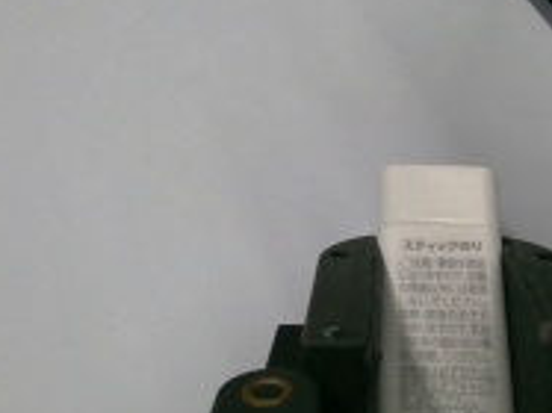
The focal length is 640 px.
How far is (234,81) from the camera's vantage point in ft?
0.502

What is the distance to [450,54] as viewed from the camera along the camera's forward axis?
14.7 centimetres

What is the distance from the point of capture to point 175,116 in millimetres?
150

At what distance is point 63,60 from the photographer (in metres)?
0.165

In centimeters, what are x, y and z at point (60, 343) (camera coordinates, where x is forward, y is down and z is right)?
(12.4, 2.6, -3.9)

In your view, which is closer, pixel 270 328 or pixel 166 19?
pixel 270 328

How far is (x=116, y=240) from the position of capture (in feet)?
0.441

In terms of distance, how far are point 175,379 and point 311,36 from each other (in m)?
0.086

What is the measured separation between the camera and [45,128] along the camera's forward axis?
0.154 m

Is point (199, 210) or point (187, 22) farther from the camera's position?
point (187, 22)

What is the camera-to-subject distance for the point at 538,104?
13.5 centimetres

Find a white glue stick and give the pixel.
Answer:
[438,376]

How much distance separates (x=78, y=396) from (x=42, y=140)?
0.202 ft

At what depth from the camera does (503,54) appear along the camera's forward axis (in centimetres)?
14.4

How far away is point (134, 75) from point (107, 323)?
0.063 m

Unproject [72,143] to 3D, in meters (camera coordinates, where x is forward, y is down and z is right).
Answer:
(0.150, -0.014, -0.044)

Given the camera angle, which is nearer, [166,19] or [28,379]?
[28,379]

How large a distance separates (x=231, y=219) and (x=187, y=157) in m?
0.020
